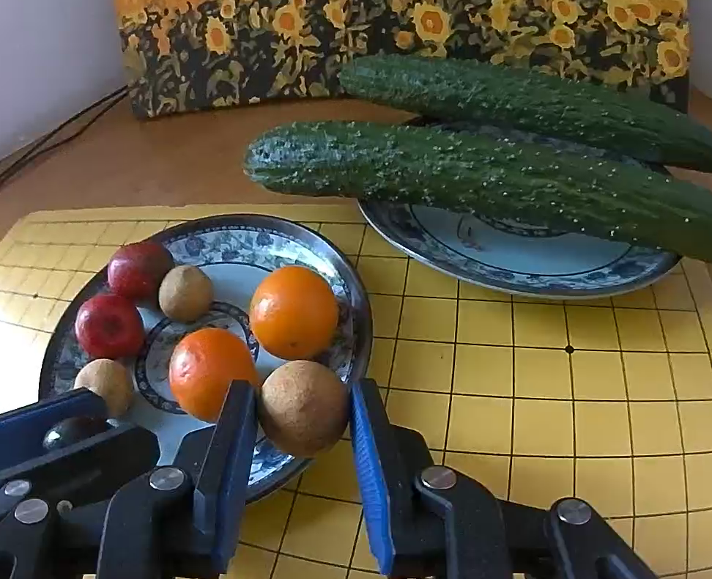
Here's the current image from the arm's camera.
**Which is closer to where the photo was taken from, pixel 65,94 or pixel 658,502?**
pixel 658,502

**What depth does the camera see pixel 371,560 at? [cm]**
12.5 centimetres

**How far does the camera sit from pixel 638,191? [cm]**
14.1 centimetres

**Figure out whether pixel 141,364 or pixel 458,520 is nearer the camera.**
pixel 458,520

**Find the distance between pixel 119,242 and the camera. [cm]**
24.4 centimetres

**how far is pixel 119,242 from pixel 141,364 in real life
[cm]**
10.3 centimetres

